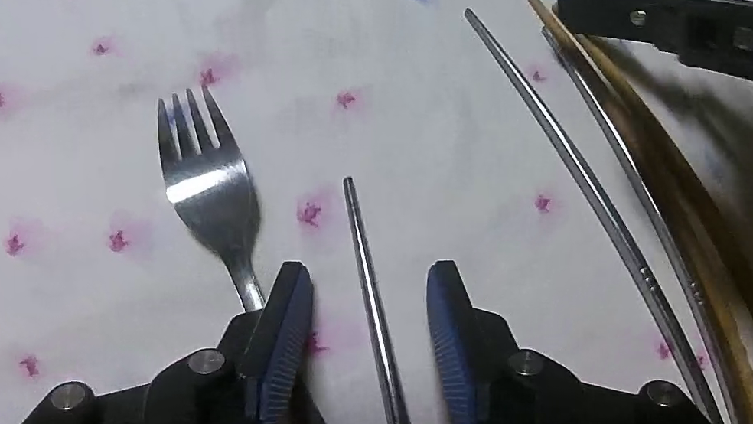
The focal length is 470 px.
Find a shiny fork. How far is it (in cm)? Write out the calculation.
Location: (205, 173)
Edges: (178, 215), (253, 189)
Span in the image = √((253 − 178)² + (215 − 189)²) = 79 px
True span ≈ 2.3 cm
Depth = focal length × true span / span in the image = 470 × 2.3 / 79 = 13.7 cm
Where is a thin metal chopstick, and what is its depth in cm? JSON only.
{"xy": [664, 318], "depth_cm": 13.0}
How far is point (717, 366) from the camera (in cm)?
12.1
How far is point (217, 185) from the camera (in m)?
0.129
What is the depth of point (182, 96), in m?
0.151
